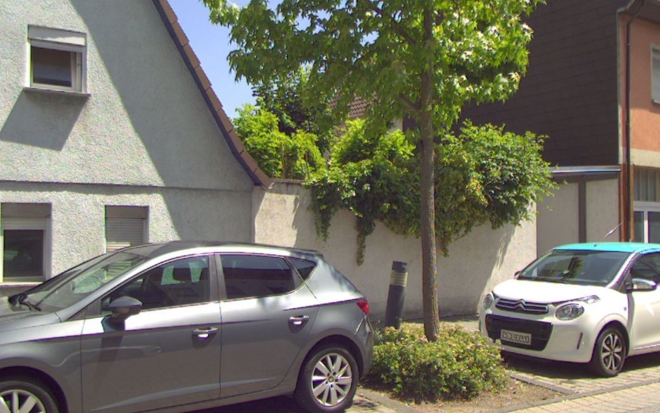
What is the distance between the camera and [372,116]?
8.29 metres

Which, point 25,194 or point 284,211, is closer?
point 25,194

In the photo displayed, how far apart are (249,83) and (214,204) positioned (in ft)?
10.4

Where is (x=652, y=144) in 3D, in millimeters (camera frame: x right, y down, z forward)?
(8023, -1491, 16962)

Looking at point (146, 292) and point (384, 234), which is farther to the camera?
point (384, 234)

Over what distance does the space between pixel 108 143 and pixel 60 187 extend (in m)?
0.89

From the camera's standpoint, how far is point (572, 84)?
16.7m

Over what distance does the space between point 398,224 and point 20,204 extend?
6.33 m

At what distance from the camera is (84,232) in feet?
27.2

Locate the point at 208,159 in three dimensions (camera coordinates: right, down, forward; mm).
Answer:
(-1875, -689, 9436)

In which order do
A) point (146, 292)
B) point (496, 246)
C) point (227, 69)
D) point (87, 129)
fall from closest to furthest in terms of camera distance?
point (146, 292) → point (227, 69) → point (87, 129) → point (496, 246)

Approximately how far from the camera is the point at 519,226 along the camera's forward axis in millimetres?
13713

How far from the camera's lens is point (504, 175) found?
480 inches

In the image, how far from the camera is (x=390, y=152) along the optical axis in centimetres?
1263

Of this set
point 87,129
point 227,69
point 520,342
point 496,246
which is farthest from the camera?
point 496,246

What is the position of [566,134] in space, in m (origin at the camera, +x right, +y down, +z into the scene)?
(5.90, -1.73, 16.79)

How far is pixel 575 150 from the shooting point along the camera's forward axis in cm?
1663

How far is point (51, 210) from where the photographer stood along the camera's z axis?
804cm

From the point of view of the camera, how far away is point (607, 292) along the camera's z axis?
7.71 meters

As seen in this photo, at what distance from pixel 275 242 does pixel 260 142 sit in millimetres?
2492

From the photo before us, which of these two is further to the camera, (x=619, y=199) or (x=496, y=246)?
(x=619, y=199)

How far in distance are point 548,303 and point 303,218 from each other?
4.17 m

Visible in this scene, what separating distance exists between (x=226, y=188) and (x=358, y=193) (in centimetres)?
234
